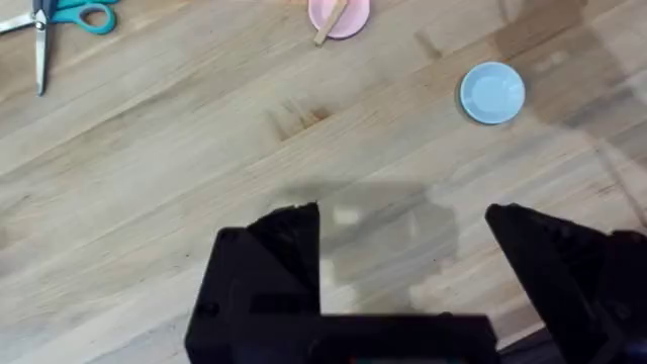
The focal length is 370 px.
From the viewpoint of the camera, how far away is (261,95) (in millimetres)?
488

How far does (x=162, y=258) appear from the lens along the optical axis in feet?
1.574

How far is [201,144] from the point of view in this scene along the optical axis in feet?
1.598

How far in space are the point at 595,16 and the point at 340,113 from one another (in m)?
0.353

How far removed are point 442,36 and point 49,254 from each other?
592 millimetres

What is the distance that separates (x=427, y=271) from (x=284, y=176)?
218mm

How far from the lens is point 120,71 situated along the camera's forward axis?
0.498 metres

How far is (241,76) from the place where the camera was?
491 millimetres

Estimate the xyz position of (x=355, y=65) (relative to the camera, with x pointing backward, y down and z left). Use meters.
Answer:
(-0.485, -0.159, -0.046)

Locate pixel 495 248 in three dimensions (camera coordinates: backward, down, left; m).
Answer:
(-0.461, 0.078, -0.220)

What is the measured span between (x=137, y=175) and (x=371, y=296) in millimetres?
344

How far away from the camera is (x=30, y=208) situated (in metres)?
0.492

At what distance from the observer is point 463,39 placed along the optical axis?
0.481 metres

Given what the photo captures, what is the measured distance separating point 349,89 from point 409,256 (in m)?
0.229

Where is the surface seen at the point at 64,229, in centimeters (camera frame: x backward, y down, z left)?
(-48.8, 5.7, 34.0)

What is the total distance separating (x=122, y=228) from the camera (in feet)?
1.589

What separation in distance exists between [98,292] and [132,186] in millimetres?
145

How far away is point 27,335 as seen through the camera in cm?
48.0
